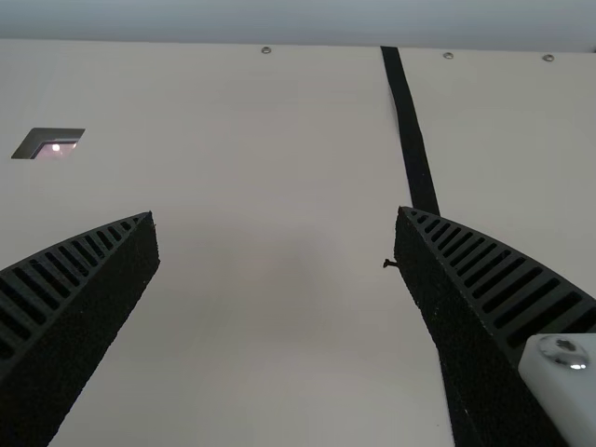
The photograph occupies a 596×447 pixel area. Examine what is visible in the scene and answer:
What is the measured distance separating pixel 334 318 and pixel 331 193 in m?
0.13

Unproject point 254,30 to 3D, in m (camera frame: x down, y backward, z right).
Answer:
(-0.295, -0.556, -0.067)

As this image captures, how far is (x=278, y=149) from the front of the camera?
395mm

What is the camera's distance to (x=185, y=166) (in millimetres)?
380

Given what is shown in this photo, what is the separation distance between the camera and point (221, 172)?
1.228 ft

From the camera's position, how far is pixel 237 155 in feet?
1.28

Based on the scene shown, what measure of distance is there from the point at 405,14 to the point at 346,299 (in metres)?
0.45

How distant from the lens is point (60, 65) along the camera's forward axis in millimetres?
497

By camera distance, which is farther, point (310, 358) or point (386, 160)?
point (386, 160)

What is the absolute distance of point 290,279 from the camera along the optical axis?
30.1cm

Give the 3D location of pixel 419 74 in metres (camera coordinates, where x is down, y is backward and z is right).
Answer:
(-0.197, -0.481, 0.160)

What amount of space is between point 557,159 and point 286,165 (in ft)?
0.95

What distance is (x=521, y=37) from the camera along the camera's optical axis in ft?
1.78

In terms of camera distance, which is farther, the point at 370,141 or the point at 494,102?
the point at 494,102

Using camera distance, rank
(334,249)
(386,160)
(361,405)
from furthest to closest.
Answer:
(386,160)
(334,249)
(361,405)

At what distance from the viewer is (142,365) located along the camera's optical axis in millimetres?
261

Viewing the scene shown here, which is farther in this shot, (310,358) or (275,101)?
(275,101)

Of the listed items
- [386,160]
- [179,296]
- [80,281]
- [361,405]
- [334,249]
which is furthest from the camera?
[386,160]

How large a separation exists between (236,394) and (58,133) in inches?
14.16

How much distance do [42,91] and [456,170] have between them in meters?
0.51

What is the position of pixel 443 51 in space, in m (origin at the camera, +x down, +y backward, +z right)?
(-0.243, -0.514, 0.206)

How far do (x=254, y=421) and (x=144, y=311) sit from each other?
12.0 cm

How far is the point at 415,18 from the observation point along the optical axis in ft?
1.75
